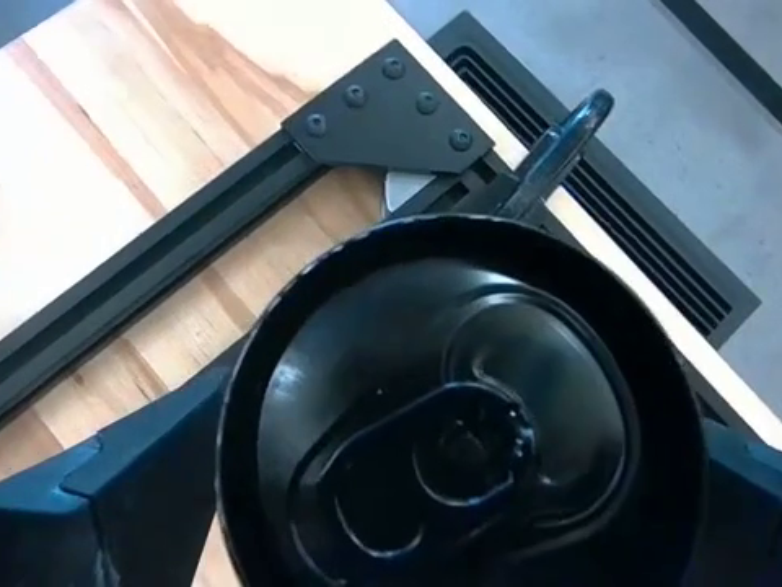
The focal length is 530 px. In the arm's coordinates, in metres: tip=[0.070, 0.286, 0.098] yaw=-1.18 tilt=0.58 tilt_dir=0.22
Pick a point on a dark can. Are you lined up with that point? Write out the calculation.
Dark can: pixel (456, 406)
Going straight down, the gripper lands at: (403, 390)
Gap right in the picture ≈ 0.001 m
Gap up in the picture ≈ -0.004 m
Picture right, in the arm's axes = (cos(yaw), sin(yaw)) = (cos(-1.18), sin(-1.18)) = (0.381, -0.925)
Picture up, in the arm's axes = (-sin(yaw), cos(yaw)) = (0.925, 0.381)
Move = gap right * picture right + gap up * picture up = 0.001 * (0.381, -0.925) + (-0.004) * (0.925, 0.381) = (-0.003, -0.002) m
Target = tip + move = (0.070, 0.286) + (-0.003, -0.002) = (0.067, 0.284) m
Distance to move = sqrt((-0.003)^2 + (-0.002)^2) = 0.004 m
Lined up (within 0.02 m)? 0.004 < 0.02, so yes
